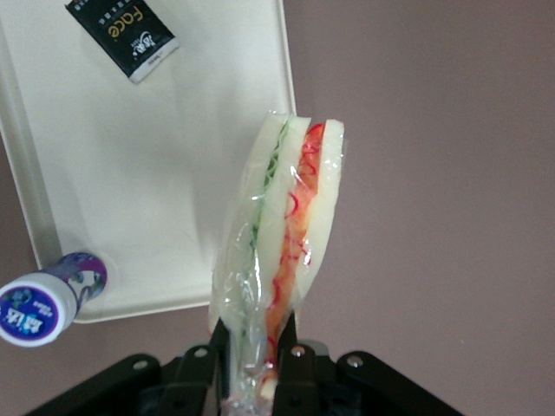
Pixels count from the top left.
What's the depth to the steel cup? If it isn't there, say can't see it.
can't see it
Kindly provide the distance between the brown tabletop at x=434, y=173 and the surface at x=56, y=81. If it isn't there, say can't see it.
38 cm
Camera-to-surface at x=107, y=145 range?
32 cm
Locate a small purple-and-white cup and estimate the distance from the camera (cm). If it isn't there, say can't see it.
x=48, y=299, 25 cm
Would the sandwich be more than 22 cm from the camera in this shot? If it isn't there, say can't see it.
No
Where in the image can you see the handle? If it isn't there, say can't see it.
can't see it
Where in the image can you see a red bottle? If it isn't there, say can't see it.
can't see it
